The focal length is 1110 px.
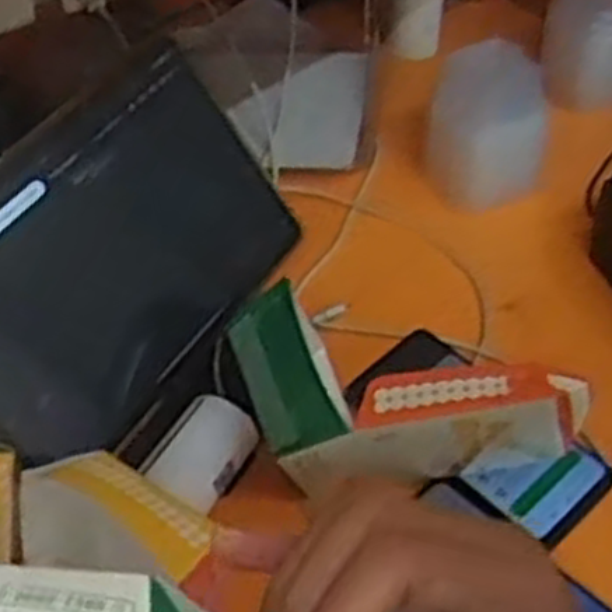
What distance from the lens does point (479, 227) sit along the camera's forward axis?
2.665 feet

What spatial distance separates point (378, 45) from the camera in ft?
3.180

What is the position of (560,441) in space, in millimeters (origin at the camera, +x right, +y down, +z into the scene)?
(152, 81, 659)

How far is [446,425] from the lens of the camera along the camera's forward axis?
0.593m

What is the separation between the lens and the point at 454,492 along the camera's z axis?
0.677 metres

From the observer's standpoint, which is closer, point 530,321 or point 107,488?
point 107,488

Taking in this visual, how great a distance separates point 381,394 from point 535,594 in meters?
0.333

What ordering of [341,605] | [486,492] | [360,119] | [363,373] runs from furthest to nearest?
1. [360,119]
2. [363,373]
3. [486,492]
4. [341,605]

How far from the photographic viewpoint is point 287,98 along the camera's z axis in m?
0.920

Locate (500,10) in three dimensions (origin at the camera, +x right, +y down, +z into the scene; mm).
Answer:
(176, -267, 985)

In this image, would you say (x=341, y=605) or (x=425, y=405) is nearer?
(x=341, y=605)

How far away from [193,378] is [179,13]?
0.425 meters

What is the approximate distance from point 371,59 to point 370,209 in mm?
163

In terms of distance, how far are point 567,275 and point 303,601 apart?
0.557 metres

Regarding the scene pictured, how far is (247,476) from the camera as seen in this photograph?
682mm

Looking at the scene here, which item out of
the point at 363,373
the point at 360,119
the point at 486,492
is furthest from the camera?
the point at 360,119

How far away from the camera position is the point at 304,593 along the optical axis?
27.4cm

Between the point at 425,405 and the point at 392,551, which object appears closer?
the point at 392,551

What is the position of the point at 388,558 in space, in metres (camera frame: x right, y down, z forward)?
(0.020, 0.060, 0.269)

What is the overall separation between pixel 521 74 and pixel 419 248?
0.477ft

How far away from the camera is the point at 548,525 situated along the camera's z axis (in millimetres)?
665

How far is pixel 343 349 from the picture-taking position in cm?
76.7

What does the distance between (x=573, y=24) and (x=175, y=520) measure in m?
0.569
